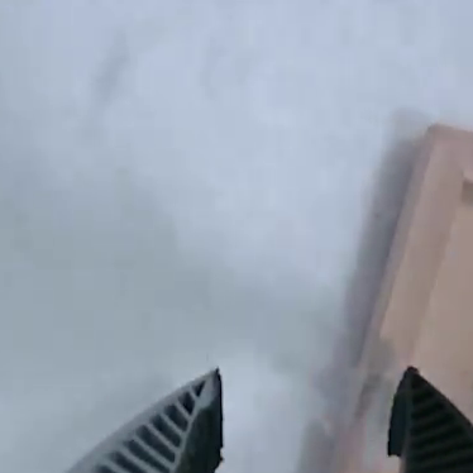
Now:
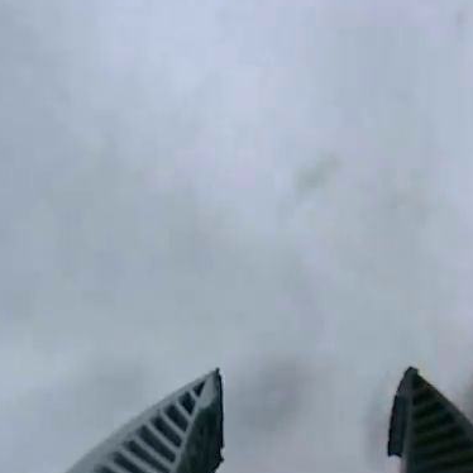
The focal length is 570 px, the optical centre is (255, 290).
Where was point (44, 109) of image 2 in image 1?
out of view
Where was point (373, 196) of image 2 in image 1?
[188, 74]
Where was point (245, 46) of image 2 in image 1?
out of view
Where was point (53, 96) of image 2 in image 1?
out of view
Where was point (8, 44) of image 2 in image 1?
out of view
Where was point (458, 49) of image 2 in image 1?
out of view
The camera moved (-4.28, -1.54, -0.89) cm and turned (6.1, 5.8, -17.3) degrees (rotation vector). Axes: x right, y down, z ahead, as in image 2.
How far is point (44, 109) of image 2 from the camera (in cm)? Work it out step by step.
In image 1: out of view, so can't triangulate
Depth: about 12.9 cm
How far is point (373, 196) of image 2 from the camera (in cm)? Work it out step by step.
In image 1: (188, 74)
Lens distortion: small
Without the rotation = (188, 74) rotated by (-6.1, -5.8, 17.3) degrees = (190, 120)
Disparity in x = 190 - 373 = -183 px
Pixels from centre = 190 - 255 = -65 px
Depth = (focal length * move right - pixels from centre * move ahead) / disparity = (570 * (-4.28) - (-65) * (-0.89)) / (-183) = (-2439.6 - 57.85) / (-183) = -2497.45 / (-183) = 13.6 cm
